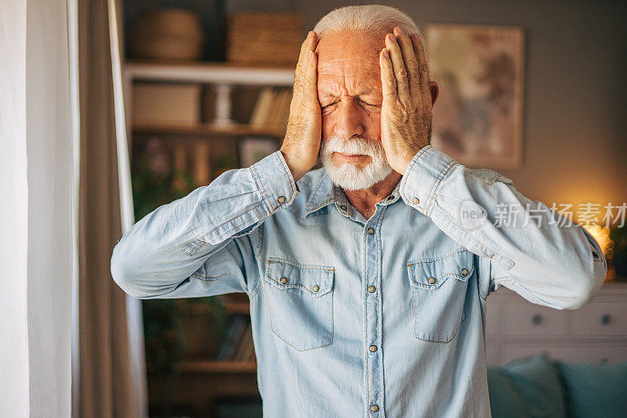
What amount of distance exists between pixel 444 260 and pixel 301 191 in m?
0.32

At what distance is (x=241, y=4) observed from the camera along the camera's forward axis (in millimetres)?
3848

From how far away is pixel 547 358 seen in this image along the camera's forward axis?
244 centimetres

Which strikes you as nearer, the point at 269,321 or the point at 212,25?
the point at 269,321

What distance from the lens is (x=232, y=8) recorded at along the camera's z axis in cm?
384

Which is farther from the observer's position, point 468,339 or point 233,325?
point 233,325

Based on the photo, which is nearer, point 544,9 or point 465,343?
point 465,343

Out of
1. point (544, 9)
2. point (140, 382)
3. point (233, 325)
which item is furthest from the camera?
point (544, 9)

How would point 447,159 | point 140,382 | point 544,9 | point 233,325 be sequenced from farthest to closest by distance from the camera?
point 544,9, point 233,325, point 140,382, point 447,159

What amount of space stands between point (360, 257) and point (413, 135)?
26cm

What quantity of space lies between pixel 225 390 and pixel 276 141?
154 cm

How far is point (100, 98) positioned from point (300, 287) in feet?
3.51

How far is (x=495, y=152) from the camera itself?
431 cm

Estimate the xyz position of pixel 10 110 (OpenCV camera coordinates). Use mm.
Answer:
(-577, -187, 1212)

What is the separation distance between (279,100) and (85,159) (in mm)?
1952

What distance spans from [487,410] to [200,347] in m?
2.85

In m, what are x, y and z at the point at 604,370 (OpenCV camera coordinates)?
(1.08, 0.60, 2.41)

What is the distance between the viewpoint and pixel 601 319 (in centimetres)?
387

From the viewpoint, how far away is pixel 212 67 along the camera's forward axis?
3.61 meters

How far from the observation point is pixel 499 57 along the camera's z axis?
4283 millimetres

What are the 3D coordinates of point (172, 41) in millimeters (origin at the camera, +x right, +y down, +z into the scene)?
(-787, -937, 3592)

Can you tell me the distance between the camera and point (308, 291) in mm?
1250

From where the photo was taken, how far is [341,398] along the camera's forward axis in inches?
46.7
